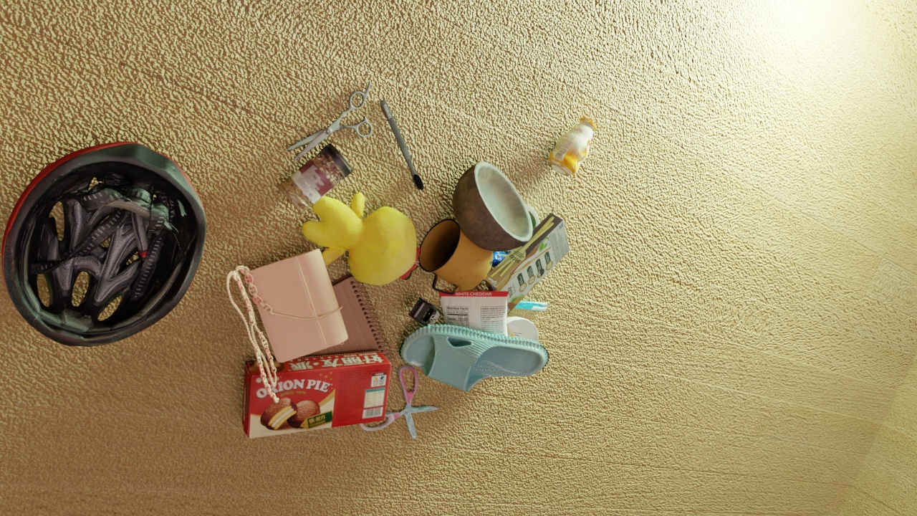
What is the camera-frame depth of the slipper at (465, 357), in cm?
119.4
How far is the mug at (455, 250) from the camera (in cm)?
115.3
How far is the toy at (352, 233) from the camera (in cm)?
107.1
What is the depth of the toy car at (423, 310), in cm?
118.2
